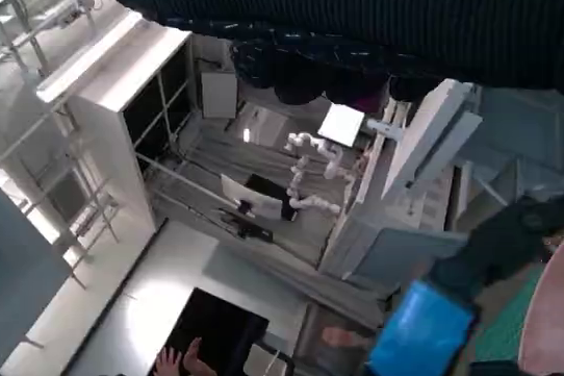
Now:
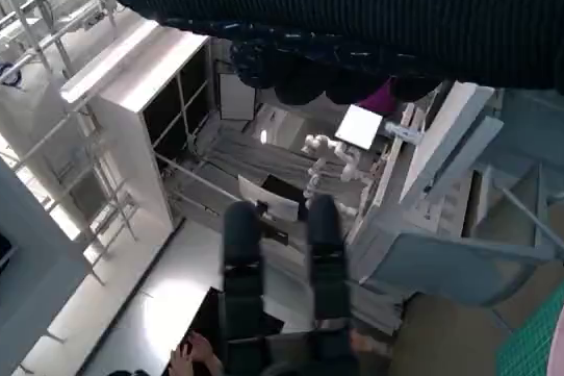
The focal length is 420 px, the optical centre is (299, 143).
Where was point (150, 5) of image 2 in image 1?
on the gripper
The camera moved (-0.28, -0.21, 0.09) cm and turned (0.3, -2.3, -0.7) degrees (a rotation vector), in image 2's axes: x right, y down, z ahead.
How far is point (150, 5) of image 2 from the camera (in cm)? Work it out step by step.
Match in image 1: it moves with the camera, so can't triangulate
Estimated depth ~ 8.6 cm
